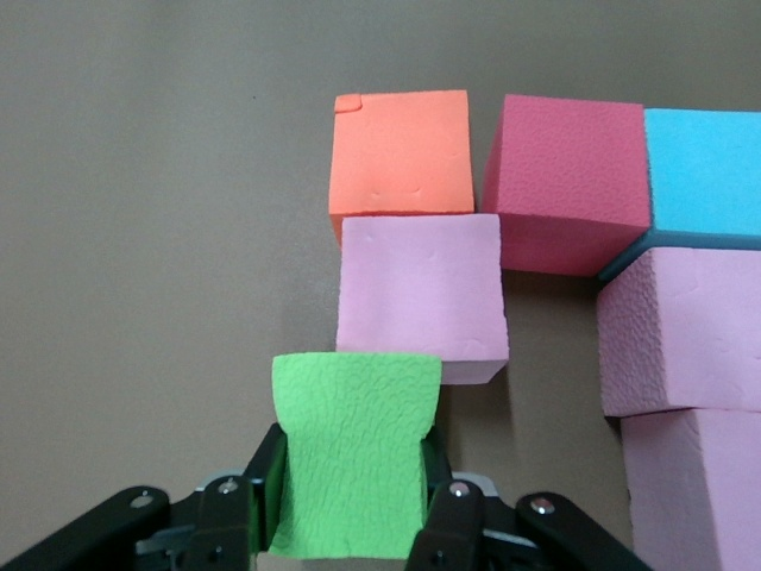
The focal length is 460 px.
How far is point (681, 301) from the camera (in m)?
0.170
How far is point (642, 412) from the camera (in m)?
0.182
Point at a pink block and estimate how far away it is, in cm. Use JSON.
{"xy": [566, 189], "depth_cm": 18.7}
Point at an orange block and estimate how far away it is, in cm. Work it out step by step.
Location: (400, 143)
Edge pixels: (331, 169), (470, 160)
Apparent span = sqrt((470 - 331)^2 + (169 - 160)^2) = 139 px
Real span: about 5.8 cm
Depth = focal length * real span / apparent span = 460 * 5.8 / 139 = 19.2 cm
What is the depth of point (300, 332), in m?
0.233
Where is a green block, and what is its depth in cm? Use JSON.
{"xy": [354, 411], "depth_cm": 15.1}
